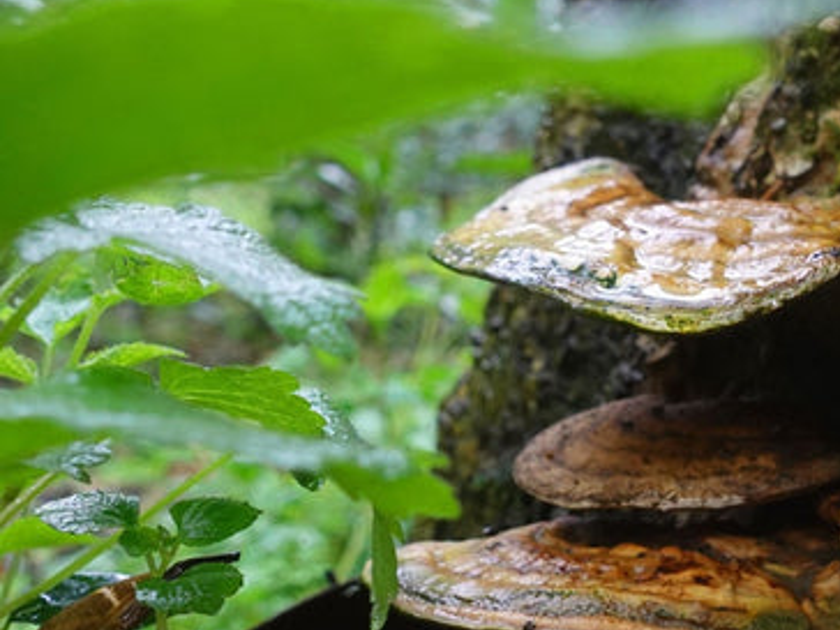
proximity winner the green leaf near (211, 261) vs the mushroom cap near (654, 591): green leaf
